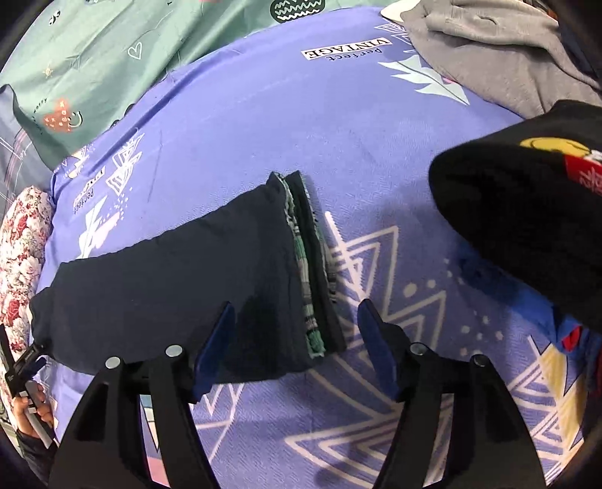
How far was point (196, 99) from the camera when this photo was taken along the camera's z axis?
32.6cm

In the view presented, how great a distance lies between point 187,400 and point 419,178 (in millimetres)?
195

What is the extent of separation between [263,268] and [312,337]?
0.052 m

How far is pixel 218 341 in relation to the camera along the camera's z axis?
8.7cm

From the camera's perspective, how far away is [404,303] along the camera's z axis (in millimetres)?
120

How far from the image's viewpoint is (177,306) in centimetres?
15.2

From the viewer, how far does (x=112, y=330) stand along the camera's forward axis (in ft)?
0.520

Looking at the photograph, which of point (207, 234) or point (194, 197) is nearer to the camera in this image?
point (207, 234)

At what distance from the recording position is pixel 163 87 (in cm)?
38.6

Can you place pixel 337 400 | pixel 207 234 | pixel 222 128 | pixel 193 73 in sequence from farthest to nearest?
pixel 193 73 → pixel 222 128 → pixel 207 234 → pixel 337 400

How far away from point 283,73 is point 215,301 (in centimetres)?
34.4

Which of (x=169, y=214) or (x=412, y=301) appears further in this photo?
(x=169, y=214)

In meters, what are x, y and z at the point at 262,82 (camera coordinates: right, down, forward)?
(-0.055, -0.254, 0.294)

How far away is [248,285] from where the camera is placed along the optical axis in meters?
0.141

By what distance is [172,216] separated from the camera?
219 mm

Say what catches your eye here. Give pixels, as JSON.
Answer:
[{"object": "grey garment", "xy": [489, 49]}, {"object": "green sheet", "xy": [94, 56]}]

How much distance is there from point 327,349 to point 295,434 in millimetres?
53

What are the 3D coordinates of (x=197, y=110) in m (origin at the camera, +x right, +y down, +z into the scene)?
(-0.167, -0.224, 0.310)
